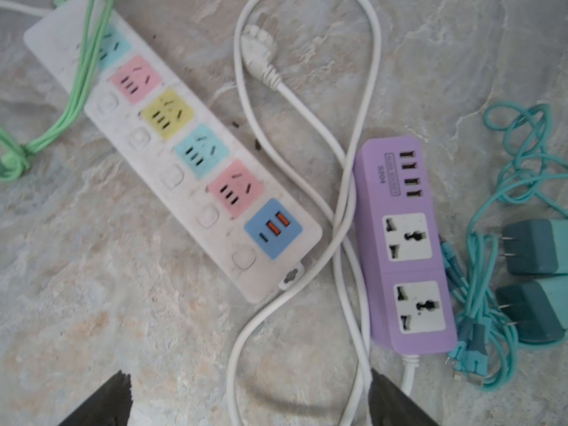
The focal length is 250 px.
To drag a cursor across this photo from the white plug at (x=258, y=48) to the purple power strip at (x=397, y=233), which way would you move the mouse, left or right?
Right.
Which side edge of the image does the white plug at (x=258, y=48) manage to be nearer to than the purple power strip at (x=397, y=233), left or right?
Left.
